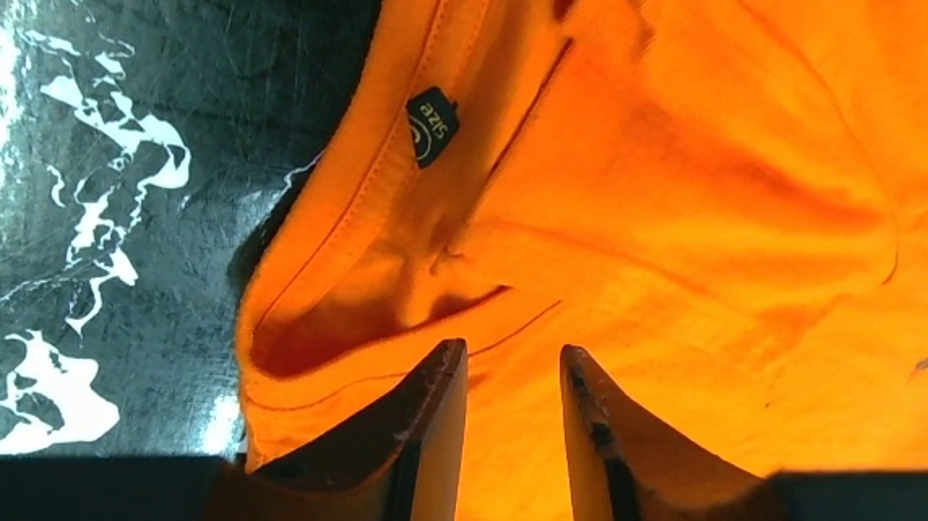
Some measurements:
Q: Please say whether the small dark label at <430, 112> appears left or right of the orange cloth at <737, 169> in the photo.
A: Left.
Q: Is the small dark label at <430, 112> too big across to fit between gripper fingers set to 0.025 m?
A: No.
